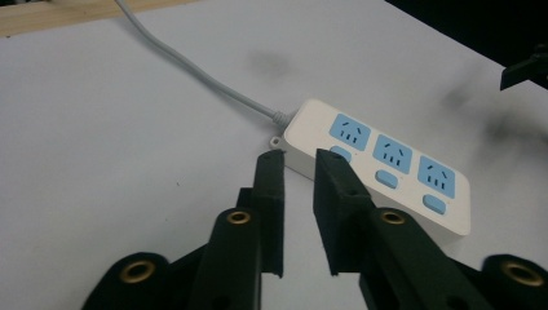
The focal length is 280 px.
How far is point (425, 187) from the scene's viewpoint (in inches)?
9.14

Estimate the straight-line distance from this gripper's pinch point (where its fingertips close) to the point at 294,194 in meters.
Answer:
0.124

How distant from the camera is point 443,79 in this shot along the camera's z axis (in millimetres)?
416

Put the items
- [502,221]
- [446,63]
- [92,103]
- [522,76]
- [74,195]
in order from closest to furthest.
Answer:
[74,195], [92,103], [502,221], [522,76], [446,63]

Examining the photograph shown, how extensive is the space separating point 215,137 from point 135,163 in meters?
0.069

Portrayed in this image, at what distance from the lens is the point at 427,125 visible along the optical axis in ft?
1.108

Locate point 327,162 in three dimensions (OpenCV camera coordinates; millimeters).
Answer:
(19, 2, 98)

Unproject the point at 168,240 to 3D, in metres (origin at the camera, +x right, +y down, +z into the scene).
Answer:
(-0.072, 0.058, 0.191)

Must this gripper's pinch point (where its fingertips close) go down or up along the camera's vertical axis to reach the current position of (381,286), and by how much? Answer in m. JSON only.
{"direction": "down", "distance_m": 0.023}

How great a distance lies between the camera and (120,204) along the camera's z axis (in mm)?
198

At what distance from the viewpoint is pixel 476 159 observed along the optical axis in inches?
12.58

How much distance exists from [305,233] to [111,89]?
21.8 centimetres

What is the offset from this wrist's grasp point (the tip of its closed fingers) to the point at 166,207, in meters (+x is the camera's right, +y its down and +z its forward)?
(-0.088, 0.031, 0.091)

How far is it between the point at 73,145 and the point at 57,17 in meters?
0.185

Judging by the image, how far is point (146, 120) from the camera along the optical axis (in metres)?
0.248

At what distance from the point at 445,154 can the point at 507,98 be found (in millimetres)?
217

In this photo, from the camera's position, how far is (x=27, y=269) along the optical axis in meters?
0.164

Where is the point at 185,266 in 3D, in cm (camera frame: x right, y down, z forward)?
(-2.1, 2.6, 6.5)

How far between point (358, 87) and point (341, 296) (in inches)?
9.91

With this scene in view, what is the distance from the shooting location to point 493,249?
0.247 m

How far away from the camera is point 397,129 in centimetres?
31.9

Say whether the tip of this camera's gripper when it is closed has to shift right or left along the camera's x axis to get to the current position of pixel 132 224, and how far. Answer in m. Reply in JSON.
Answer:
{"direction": "left", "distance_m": 0.107}

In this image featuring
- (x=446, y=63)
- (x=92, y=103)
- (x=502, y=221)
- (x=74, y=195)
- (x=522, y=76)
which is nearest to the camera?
(x=74, y=195)

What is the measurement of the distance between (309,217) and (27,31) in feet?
1.087

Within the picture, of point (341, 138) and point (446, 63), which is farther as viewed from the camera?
point (446, 63)

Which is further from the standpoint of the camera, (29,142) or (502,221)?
(502,221)

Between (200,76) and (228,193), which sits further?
(200,76)
